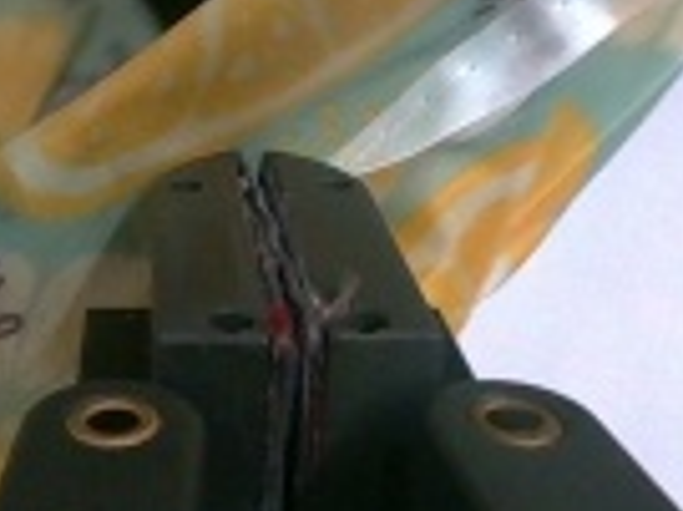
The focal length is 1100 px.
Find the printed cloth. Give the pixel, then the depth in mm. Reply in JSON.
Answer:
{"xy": [189, 149], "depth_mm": 116}

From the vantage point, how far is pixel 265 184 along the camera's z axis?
0.107 meters

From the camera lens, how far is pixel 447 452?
7.2cm

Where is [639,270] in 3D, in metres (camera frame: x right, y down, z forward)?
(0.059, 0.003, 0.237)

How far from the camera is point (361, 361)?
0.266 ft

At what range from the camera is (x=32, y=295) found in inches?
4.62

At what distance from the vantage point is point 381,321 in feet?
0.277

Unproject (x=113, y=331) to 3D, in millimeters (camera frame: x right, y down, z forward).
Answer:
(-19, 6, 89)

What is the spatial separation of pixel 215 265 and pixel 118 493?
0.027 m

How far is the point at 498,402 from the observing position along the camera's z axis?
0.255ft

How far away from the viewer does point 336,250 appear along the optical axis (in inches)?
3.65

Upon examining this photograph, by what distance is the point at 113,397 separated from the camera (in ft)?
0.240
